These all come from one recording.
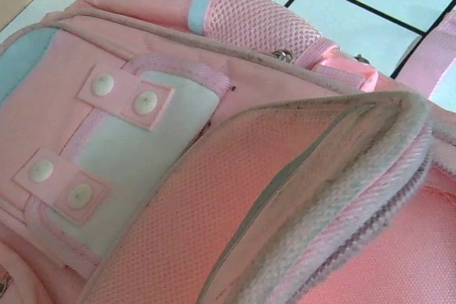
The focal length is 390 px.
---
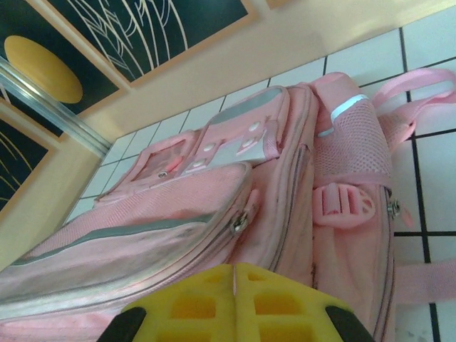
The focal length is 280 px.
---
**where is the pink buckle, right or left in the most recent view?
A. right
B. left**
A.

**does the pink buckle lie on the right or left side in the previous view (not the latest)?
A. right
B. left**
B.

